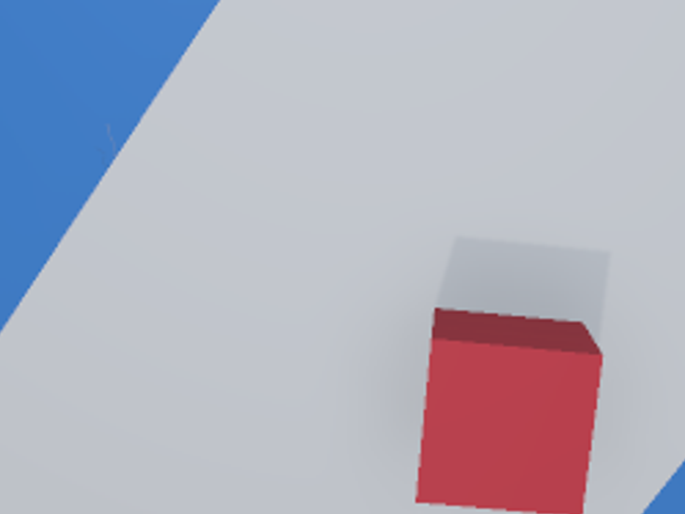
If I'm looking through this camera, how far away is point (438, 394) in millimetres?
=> 344 millimetres
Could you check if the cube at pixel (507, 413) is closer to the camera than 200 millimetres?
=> No
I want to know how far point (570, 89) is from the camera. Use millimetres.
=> 382 millimetres
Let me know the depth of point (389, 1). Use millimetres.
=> 385 millimetres
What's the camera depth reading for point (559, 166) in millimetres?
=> 386 millimetres
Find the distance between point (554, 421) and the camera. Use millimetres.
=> 342 millimetres
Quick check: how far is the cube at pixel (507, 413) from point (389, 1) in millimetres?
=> 151 millimetres
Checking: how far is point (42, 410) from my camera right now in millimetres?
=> 418 millimetres
